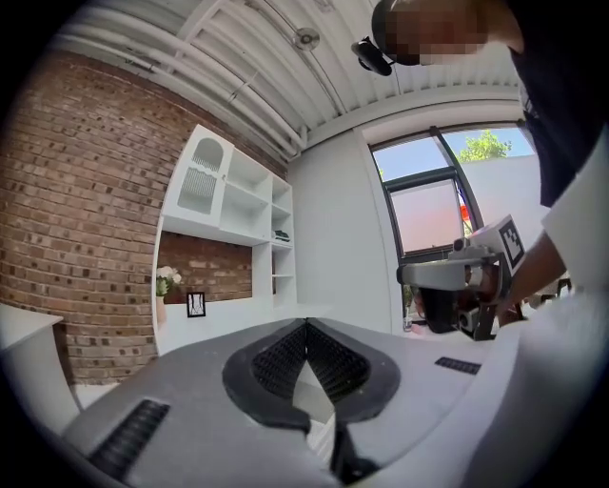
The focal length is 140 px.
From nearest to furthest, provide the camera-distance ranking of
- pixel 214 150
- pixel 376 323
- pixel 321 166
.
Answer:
pixel 214 150 → pixel 376 323 → pixel 321 166

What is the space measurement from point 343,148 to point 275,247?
4.970 ft

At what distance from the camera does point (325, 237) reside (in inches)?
59.02

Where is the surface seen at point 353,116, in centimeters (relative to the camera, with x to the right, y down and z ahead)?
(63.6, -169.1, 151.0)

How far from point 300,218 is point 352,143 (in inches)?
46.75

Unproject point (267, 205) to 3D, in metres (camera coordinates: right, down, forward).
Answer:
(-0.322, -0.316, 1.171)

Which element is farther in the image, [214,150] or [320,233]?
[320,233]

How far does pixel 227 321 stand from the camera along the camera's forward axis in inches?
33.04

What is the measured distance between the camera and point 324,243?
149.5 cm

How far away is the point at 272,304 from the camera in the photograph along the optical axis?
3.247 feet

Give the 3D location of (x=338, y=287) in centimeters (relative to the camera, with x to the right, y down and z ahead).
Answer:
(30.9, 42.8, 132.6)

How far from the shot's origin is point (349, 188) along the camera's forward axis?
147.7cm

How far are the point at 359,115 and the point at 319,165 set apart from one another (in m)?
0.894

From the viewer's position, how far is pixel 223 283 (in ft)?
3.303

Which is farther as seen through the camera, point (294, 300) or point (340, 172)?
point (340, 172)

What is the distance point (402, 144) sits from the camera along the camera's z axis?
153.5cm

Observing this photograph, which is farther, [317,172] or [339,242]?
[317,172]

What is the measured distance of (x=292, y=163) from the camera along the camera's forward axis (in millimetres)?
2028

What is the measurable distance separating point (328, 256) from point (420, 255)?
95.9 cm

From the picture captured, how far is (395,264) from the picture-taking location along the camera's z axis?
111.2cm

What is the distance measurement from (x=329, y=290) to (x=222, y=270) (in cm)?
98.2

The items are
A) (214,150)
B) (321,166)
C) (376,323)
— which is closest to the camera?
(214,150)

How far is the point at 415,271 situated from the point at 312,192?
170.8 centimetres
